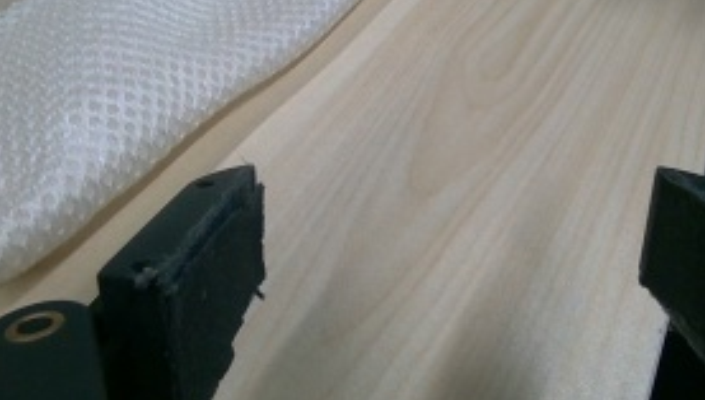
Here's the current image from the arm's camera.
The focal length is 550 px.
Which one is more in the foreground, the point at <52, 85> or the point at <405, 296>? -> point at <405, 296>
Which one is deeper in the image, the point at <324, 164> or the point at <398, 57>? -> point at <398, 57>
Give me the range from the camera to the point at <87, 8>. (Unit: cm) Just the number. -> 16.9
Kindly provide the distance between the point at <405, 296> and the point at <324, 164>. (Unit: cm) Just the number. -> 4.2
How much distance separates the camera from the point at <543, 118>? (Unit: cm) Just the number. -> 16.5
